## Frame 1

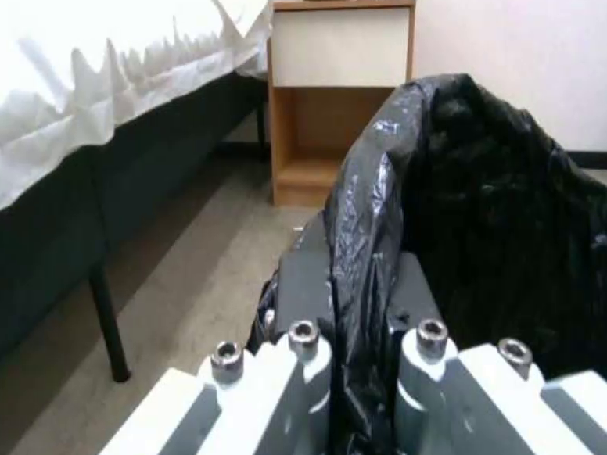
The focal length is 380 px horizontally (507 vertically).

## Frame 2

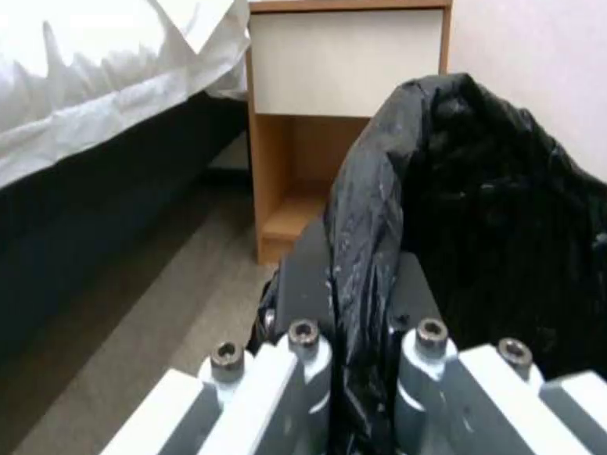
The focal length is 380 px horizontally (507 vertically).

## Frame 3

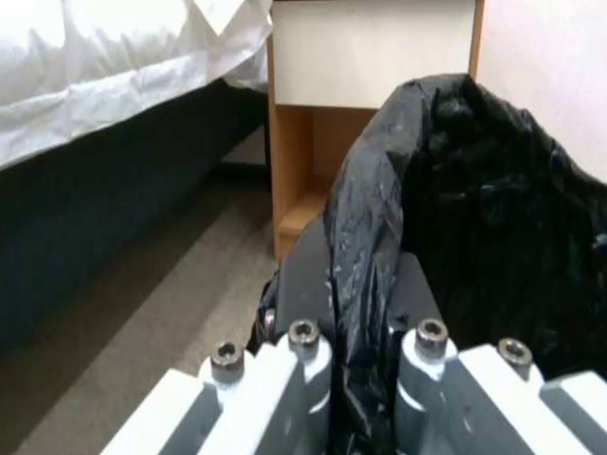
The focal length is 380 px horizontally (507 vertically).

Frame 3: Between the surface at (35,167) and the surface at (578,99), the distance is 117 cm.
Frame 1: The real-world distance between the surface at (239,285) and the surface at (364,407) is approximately 83 cm.
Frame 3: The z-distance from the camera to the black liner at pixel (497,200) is 19 cm.
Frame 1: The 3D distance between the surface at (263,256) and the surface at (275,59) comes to 42 cm.
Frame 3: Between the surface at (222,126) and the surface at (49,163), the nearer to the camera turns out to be the surface at (49,163).
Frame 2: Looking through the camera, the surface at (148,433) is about 7 cm away.
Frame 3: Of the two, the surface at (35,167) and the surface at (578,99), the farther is the surface at (578,99).
